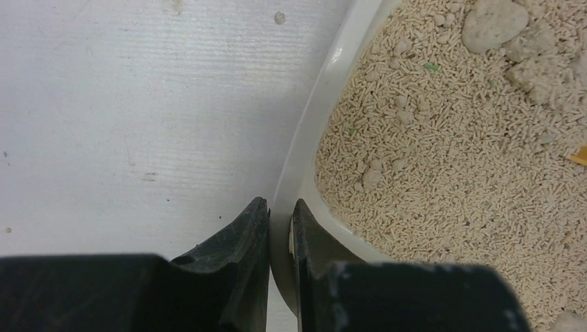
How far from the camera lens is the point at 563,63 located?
0.178 meters

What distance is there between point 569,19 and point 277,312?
0.264 m

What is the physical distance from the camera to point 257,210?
12.0 centimetres

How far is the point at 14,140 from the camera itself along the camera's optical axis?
18.1 cm

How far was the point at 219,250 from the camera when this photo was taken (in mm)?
82

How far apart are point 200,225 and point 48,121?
0.364 feet

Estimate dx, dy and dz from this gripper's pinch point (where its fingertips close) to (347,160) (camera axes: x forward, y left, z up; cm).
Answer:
(4.5, -4.1, 2.3)

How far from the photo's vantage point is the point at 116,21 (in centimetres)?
16.7

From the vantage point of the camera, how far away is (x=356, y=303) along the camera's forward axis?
31mm

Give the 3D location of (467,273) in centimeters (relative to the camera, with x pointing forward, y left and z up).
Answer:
(3.3, -2.0, -1.2)

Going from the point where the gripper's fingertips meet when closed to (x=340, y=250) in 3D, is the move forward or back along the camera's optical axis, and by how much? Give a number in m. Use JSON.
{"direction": "back", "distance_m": 0.068}

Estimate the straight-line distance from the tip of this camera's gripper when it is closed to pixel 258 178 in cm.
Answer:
5.1

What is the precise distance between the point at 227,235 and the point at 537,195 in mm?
216

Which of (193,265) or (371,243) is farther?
(371,243)

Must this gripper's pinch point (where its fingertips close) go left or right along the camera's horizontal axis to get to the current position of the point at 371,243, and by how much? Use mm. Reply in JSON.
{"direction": "right", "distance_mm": 61}

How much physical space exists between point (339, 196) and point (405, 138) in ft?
0.184

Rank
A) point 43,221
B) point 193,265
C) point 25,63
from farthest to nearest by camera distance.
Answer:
point 43,221
point 25,63
point 193,265

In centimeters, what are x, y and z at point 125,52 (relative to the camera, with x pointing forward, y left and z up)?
(17.2, 9.6, 6.8)

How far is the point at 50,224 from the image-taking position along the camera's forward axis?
0.647ft

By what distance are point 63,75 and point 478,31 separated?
244 millimetres

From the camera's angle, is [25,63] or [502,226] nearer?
[25,63]

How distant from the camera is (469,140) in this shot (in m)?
0.192

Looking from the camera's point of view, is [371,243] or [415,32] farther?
[371,243]

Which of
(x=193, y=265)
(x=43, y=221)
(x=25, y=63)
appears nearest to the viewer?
(x=193, y=265)

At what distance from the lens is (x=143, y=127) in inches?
7.23

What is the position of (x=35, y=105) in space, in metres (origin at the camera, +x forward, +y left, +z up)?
(0.176, 0.153, 0.038)

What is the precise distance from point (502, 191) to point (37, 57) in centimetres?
30.0
